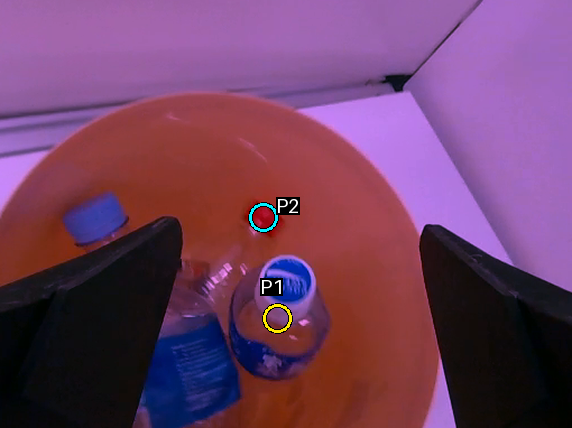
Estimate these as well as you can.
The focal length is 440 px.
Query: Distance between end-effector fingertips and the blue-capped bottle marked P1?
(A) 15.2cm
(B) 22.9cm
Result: A
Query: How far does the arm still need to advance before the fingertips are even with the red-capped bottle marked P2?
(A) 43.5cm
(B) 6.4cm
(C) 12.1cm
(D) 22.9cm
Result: C
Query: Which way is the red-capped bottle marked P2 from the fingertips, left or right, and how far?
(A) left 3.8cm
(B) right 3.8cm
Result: A
